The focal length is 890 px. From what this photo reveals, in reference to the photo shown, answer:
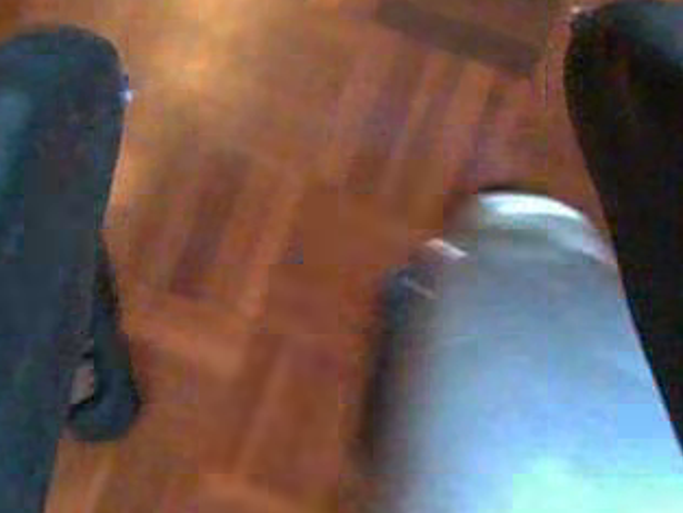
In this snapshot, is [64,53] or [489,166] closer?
[64,53]

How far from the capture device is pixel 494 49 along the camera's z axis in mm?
635

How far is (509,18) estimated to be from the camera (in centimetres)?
63.0

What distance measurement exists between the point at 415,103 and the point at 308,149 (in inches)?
3.42

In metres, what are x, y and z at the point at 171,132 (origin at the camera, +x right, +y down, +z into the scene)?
(-0.131, -0.094, 0.662)

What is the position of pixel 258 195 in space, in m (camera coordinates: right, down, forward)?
(-0.064, -0.046, 0.662)

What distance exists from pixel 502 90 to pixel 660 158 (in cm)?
58.0

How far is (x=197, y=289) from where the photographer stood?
0.683 meters

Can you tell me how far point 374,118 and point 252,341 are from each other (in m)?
0.197

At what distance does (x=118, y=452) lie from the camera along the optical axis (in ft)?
2.382

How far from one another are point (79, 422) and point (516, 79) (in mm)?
424

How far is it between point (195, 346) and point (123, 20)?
257mm

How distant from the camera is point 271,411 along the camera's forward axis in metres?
0.701

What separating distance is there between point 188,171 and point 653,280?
0.609 m

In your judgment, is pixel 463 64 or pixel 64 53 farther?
pixel 463 64

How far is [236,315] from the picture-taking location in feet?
2.256

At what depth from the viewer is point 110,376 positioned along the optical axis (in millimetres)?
684

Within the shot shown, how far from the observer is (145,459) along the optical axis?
0.726m

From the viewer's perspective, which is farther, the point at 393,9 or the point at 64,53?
the point at 393,9

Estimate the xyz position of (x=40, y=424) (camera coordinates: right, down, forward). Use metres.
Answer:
(-0.024, 0.013, 0.072)

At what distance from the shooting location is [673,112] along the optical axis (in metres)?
0.075
